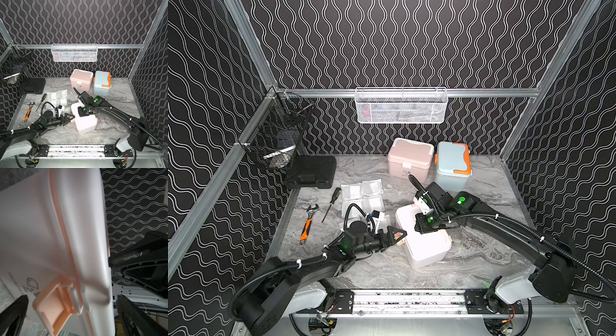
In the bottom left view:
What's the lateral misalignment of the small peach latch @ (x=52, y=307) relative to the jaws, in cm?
left: 1.9 centimetres
